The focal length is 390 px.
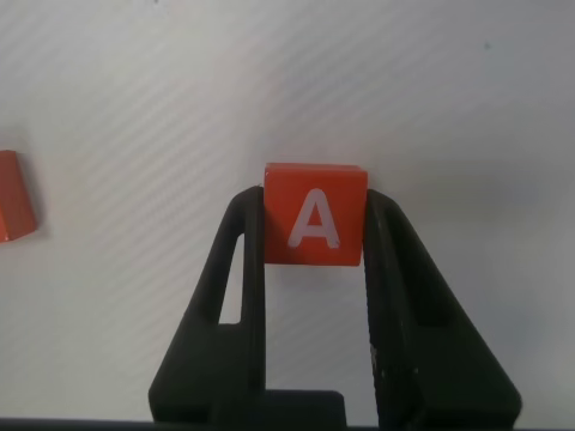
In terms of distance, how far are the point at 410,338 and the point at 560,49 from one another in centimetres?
10.7

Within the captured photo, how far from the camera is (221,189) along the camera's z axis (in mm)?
132

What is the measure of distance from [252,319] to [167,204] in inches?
2.73

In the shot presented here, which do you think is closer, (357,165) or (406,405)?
(406,405)

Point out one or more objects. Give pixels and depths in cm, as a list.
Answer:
- white table (524, 108): 12.5 cm
- block (313, 216): 11.5 cm

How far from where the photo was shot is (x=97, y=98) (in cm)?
12.5

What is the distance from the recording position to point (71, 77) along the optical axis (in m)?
0.12

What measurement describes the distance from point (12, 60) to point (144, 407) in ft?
0.44

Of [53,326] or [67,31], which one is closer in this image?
[67,31]

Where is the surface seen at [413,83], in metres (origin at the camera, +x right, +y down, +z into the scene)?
(0.040, -0.042, 0.123)

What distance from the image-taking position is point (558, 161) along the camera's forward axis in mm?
129

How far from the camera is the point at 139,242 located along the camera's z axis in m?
0.14

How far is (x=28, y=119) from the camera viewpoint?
127mm

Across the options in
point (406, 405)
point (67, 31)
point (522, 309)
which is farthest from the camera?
point (522, 309)

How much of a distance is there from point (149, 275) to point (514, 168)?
131 millimetres

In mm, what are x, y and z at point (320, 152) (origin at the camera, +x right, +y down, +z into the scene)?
(11, -21, 129)

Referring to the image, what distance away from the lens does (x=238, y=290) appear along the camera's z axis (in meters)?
0.14

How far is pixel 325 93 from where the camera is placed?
0.408 ft
